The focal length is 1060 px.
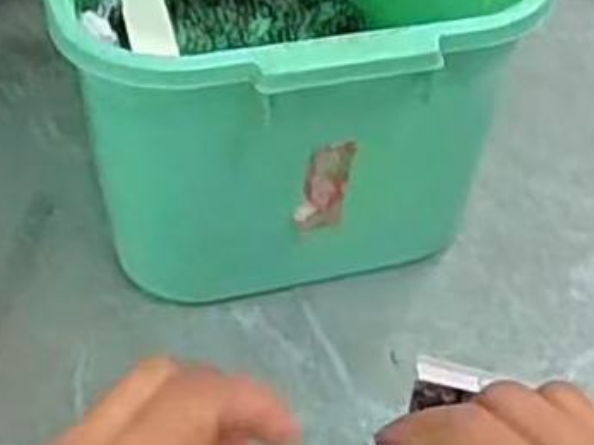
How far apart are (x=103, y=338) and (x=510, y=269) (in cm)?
23.3

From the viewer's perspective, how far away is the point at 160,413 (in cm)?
29.1

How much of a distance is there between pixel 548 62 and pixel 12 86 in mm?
371

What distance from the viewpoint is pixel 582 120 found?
70.7 cm

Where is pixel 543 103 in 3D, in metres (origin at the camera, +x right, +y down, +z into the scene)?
(0.168, -0.081, 0.713)

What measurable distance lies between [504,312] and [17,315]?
265 millimetres

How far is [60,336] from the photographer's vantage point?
0.570m

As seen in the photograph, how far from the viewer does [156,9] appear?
0.747 meters

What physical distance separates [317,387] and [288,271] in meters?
0.063

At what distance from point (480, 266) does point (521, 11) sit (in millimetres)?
186

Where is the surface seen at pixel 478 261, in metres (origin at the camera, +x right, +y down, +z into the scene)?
(0.106, 0.022, 0.622)

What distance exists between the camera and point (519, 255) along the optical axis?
623 millimetres

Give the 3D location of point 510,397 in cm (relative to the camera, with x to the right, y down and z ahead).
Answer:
(6.3, 5.1, 31.5)

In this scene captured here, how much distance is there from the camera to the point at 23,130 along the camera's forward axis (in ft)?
2.225

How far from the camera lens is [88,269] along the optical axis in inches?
23.53

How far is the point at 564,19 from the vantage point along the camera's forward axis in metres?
0.790

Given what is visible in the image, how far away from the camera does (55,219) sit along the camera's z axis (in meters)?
0.622
